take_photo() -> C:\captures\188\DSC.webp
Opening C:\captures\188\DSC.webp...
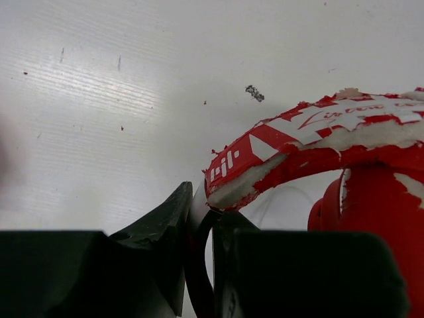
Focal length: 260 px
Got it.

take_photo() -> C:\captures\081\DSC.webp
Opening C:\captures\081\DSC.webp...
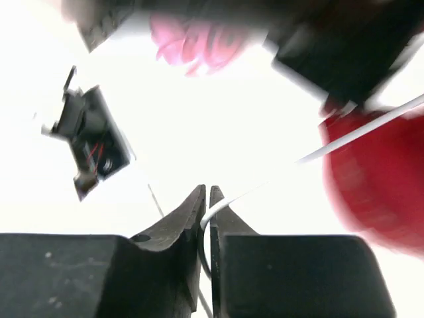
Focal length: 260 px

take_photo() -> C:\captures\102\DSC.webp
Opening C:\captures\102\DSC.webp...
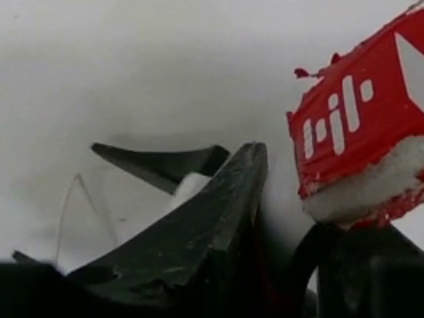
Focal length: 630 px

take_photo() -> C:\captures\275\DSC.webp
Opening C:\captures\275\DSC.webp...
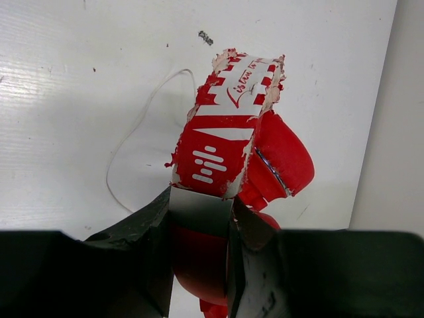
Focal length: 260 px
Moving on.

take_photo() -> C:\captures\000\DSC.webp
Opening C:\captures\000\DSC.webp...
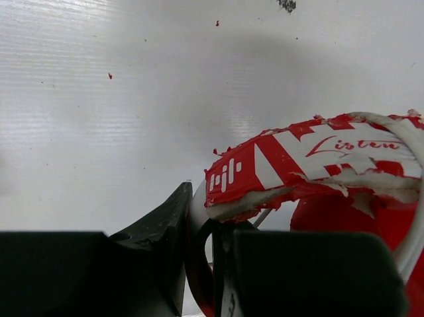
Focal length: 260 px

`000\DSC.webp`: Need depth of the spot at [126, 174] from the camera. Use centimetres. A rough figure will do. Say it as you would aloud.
Thirty centimetres
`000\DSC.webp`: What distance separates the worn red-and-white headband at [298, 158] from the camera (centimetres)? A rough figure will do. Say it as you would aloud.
Eight centimetres
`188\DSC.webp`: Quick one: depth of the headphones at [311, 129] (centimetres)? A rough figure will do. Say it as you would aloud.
Eight centimetres
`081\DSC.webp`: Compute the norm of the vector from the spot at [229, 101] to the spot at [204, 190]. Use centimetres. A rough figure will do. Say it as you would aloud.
Thirty-three centimetres
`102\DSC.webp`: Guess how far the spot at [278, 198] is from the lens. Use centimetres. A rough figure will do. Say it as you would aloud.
Ten centimetres
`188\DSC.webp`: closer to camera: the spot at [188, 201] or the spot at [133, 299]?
The spot at [133, 299]
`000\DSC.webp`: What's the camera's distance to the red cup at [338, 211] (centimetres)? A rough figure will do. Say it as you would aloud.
Ten centimetres
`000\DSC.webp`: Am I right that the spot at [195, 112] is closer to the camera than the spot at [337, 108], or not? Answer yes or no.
Yes
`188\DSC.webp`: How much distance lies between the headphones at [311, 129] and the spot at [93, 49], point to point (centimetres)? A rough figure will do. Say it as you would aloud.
Thirty-one centimetres
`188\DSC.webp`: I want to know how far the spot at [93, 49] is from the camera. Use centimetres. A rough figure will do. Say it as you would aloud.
Thirty centimetres
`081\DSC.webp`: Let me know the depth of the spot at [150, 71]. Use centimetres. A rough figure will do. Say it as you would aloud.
Fifty-one centimetres
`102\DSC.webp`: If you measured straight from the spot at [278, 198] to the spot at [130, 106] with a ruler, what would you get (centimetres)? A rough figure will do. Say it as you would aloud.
Forty centimetres
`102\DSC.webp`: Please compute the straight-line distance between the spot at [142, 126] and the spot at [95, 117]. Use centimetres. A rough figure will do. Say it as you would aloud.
Four centimetres
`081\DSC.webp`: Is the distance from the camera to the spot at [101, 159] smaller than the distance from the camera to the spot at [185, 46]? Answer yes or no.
No
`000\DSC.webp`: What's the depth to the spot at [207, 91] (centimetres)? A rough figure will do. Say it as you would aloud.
Twenty-seven centimetres
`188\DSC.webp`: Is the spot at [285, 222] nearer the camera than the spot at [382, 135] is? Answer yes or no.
No
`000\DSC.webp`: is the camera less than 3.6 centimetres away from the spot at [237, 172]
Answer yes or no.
No
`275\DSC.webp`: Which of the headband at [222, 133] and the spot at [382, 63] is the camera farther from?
The spot at [382, 63]
